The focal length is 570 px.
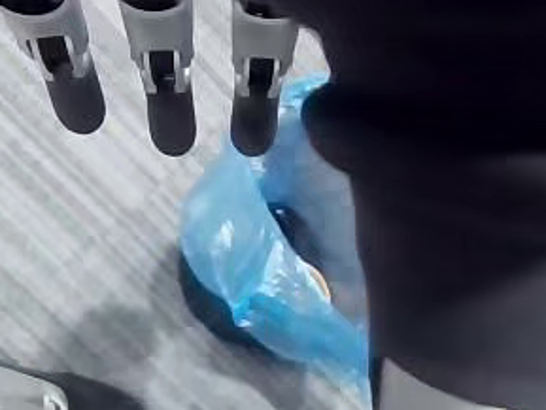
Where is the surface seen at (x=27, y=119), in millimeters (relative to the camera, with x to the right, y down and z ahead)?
(-248, -85, 585)

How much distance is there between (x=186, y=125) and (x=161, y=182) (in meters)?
0.46

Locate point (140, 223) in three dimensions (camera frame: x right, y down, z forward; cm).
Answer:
(-14.0, 2.0, 60.5)

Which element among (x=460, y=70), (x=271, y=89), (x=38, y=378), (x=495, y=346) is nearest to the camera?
(x=460, y=70)

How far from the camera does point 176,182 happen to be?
0.63 meters

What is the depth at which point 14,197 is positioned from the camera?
1.861 feet

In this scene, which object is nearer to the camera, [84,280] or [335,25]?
[335,25]

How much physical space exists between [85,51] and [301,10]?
0.349 ft

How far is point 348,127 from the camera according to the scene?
2.45 inches

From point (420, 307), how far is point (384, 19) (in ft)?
0.14

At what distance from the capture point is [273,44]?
11.0cm

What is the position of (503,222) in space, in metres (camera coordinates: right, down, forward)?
(0.026, 0.002, 0.063)

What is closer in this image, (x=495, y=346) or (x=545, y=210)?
(x=545, y=210)

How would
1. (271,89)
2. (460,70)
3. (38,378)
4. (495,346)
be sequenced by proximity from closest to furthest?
(460,70)
(495,346)
(271,89)
(38,378)

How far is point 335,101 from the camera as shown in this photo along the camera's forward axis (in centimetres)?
6.4

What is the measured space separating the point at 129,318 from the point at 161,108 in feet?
1.51

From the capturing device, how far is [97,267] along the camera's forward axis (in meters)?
0.58

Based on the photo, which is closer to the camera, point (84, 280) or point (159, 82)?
point (159, 82)

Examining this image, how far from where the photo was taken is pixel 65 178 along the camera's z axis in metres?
0.59

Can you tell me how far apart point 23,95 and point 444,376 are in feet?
1.94

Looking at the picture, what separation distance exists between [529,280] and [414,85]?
0.03 meters

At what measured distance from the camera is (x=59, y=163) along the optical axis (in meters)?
0.59

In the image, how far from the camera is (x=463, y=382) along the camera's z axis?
3.28 inches
